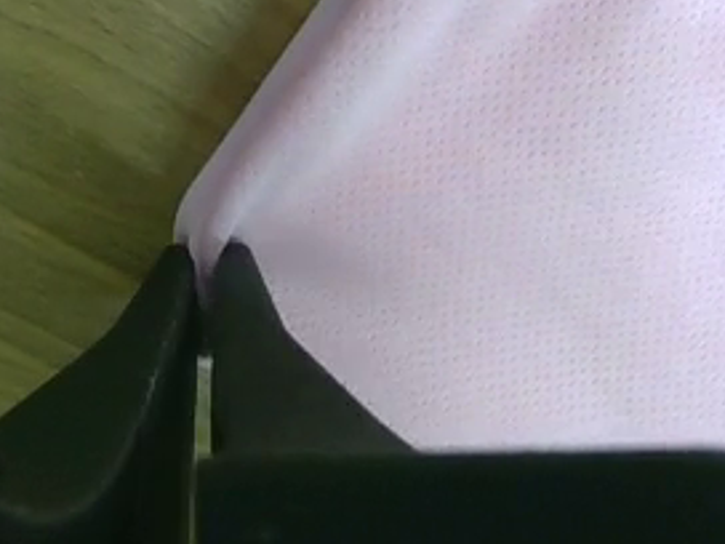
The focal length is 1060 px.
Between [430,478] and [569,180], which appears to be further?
[569,180]

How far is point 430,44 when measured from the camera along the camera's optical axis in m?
0.140

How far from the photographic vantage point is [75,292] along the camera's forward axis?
14.7cm

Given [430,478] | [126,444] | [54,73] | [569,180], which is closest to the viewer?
[430,478]

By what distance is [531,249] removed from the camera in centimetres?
15.9

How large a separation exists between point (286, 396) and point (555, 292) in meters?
0.078

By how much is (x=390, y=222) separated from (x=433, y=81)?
0.069 feet

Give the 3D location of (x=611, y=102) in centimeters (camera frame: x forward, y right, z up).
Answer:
(15.1, 3.5, 2.4)

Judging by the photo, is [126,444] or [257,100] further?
[257,100]

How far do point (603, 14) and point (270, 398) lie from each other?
81 mm

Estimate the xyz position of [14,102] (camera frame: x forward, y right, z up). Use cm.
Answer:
(13.3, -4.5, 2.2)

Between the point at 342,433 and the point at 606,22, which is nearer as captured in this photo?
the point at 342,433

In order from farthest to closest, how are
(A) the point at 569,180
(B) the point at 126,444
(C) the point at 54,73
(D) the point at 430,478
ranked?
(A) the point at 569,180
(C) the point at 54,73
(B) the point at 126,444
(D) the point at 430,478

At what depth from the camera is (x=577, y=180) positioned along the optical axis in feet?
0.510

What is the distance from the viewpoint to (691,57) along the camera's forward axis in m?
0.151

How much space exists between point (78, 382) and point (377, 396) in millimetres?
72

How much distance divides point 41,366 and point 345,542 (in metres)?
0.125

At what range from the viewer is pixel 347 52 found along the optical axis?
0.444ft

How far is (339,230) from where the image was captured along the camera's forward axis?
15.0cm

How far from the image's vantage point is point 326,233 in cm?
15.0

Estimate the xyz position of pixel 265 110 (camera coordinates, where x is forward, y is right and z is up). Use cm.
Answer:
(14.0, -1.3, 2.2)

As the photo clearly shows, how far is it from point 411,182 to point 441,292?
0.018 metres

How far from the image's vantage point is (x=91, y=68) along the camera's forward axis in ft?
0.438
